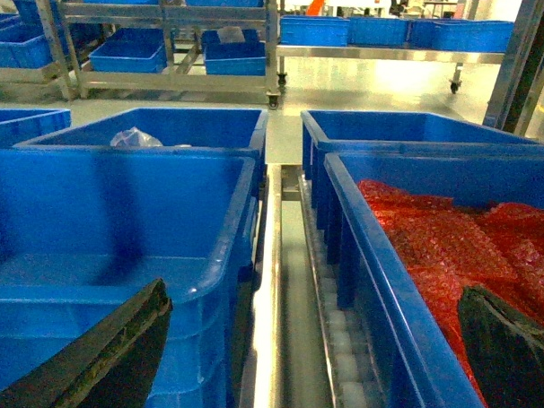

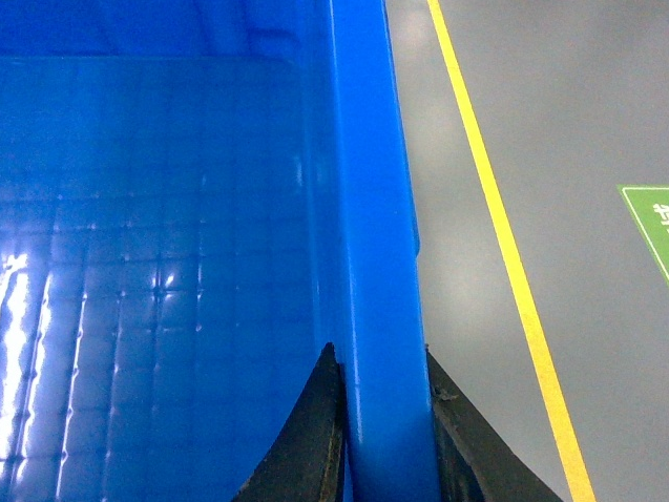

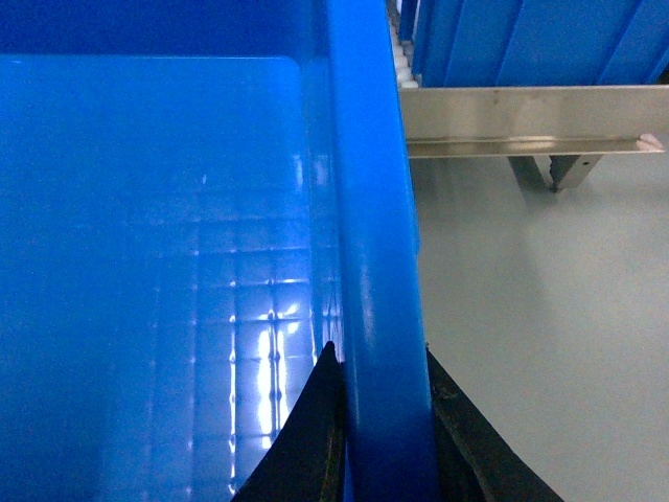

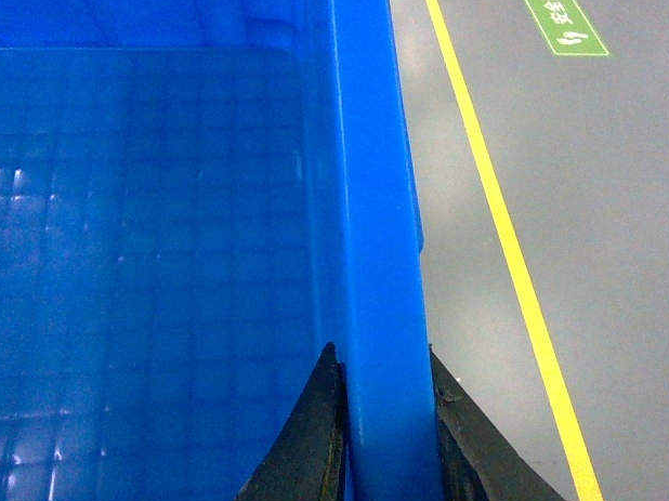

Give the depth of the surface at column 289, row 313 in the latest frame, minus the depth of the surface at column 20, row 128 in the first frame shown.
-55.2 centimeters
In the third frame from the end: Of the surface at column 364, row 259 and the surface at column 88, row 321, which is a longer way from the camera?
the surface at column 88, row 321
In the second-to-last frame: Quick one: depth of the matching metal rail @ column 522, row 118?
56.5 centimeters
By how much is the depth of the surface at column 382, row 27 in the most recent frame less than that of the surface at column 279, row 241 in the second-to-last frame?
14.5 centimeters
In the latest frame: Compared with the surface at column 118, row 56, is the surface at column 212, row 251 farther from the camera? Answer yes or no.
no
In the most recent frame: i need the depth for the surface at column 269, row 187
26.7 centimeters
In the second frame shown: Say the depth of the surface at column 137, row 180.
25.8 centimeters
